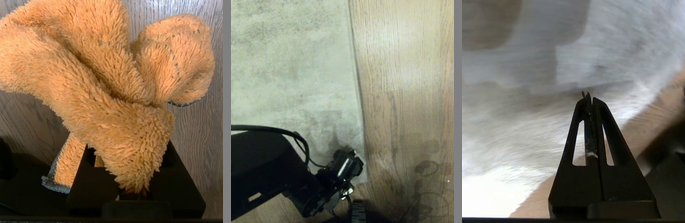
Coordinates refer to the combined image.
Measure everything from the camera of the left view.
The z-distance from the camera to the point at 213,109 is 474 millimeters.
Comparing how far the point at 158,15 and the point at 52,130 are from the camera, the nearer is the point at 158,15.
A string stretched from the point at 206,166 to the point at 36,131 would measure 464 millimeters.
The distance between the lens and the point at 54,130 is 500 millimeters.
The camera sees the point at 213,90 at a depth of 453 millimeters.
The estimated depth of the point at 206,166 from the camera is 550 millimeters.
By my estimate, the point at 36,131 is 502 millimeters from the camera.
The Euclidean distance from the point at 213,90 to the point at 52,130 measures 393 millimeters.
